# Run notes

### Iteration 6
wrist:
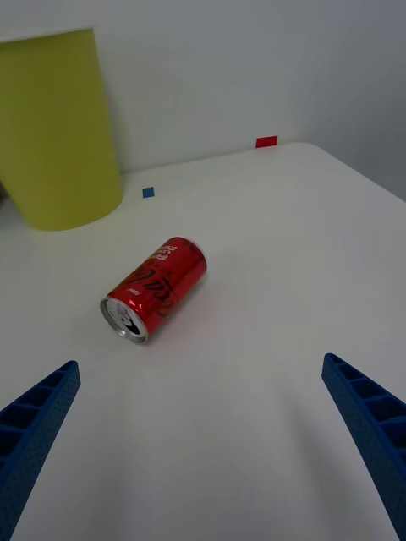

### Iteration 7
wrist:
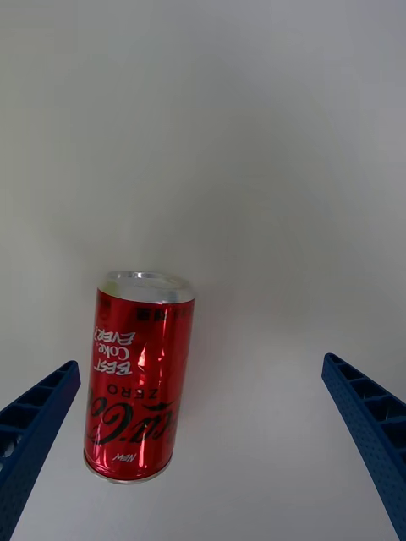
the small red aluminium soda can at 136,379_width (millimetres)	49
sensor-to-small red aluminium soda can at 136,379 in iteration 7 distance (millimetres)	162
